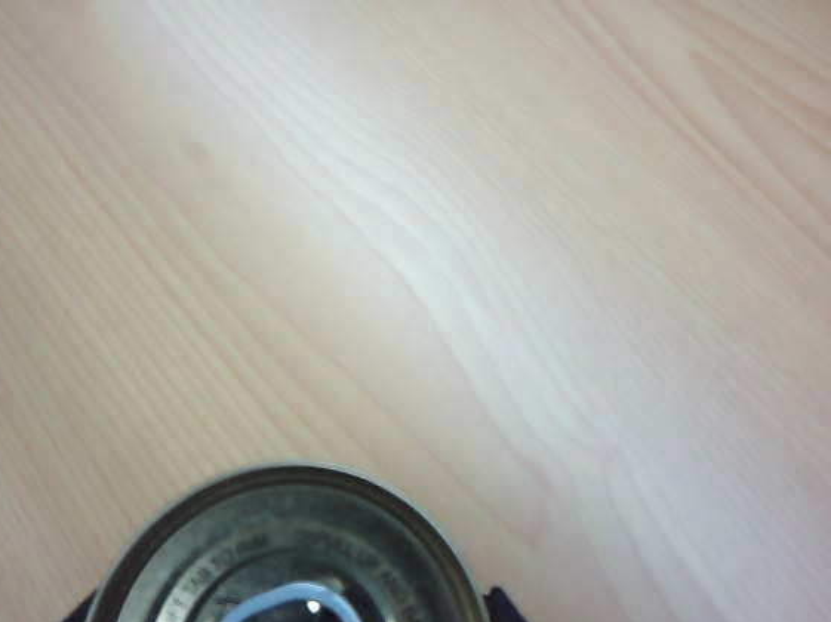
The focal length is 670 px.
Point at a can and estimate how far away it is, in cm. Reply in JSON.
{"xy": [338, 578], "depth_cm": 9.1}
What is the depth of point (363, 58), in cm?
26.6
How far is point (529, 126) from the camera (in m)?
0.256
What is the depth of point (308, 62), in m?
0.263
